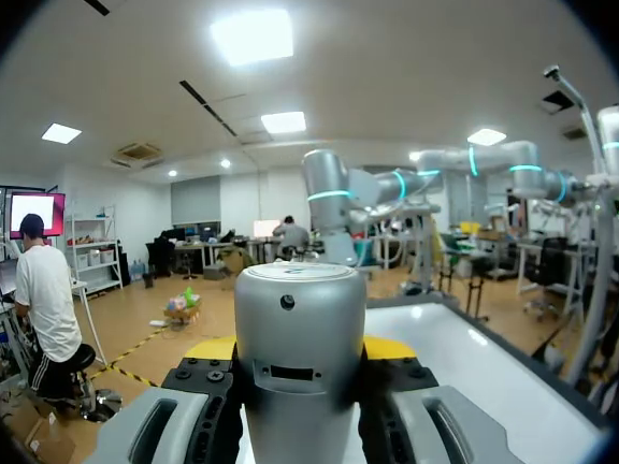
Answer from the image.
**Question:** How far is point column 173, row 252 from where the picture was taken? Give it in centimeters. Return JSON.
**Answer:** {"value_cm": 481.1}

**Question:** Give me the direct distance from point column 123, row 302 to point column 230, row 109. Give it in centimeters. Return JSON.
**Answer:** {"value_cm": 338.8}

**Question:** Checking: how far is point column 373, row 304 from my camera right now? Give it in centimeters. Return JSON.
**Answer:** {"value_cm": 76.9}

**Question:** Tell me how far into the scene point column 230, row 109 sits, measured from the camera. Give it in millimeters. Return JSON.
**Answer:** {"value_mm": 2525}

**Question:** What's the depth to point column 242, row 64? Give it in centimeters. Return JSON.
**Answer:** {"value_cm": 168.7}

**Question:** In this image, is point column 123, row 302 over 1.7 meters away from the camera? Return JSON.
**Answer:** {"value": true}

